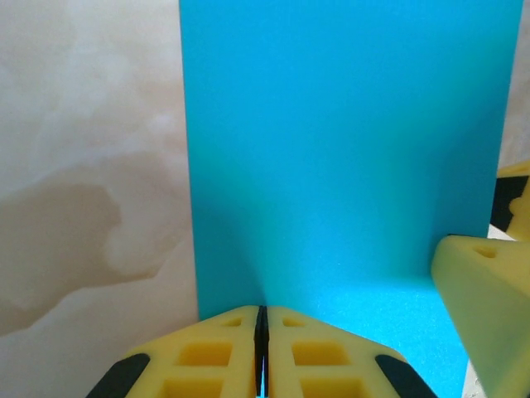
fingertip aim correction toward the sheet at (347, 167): 2.4 cm to the right, 4.0 cm up
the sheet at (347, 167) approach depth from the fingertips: 1.8 cm
